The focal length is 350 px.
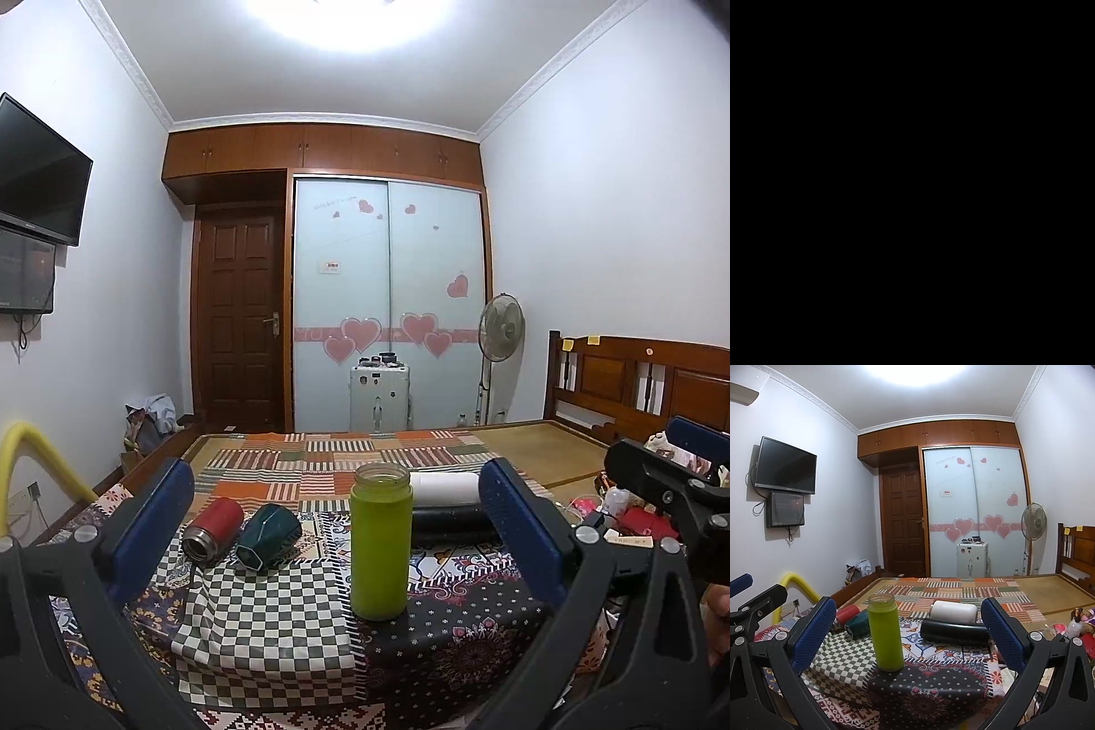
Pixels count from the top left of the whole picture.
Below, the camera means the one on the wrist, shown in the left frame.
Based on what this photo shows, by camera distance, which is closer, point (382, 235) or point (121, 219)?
point (121, 219)

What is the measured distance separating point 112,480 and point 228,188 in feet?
7.43

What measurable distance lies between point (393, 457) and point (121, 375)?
1.61m

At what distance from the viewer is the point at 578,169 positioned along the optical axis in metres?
1.34

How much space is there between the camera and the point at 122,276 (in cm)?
161.4

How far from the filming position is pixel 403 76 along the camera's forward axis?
1604 mm

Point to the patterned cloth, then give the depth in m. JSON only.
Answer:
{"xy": [247, 618], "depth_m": 0.286}

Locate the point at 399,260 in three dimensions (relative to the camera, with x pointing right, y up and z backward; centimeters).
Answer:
(25.5, 73.4, -236.2)

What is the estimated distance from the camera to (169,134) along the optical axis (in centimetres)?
191.5

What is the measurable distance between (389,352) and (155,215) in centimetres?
194.5

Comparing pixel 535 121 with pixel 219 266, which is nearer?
pixel 535 121

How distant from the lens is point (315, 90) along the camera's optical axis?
5.799 ft

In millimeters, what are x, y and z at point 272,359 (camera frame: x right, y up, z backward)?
(-782, 46, -2862)

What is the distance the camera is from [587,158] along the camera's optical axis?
125.3cm

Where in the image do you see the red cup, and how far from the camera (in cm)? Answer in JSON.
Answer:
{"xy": [215, 528], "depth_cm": 39.5}

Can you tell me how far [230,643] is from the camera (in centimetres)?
23.9

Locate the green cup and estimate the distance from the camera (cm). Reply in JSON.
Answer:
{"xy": [380, 541], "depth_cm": 28.9}

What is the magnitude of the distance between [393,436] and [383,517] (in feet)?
4.28

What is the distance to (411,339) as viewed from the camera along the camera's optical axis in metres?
2.42

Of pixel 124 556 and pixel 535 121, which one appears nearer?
pixel 124 556
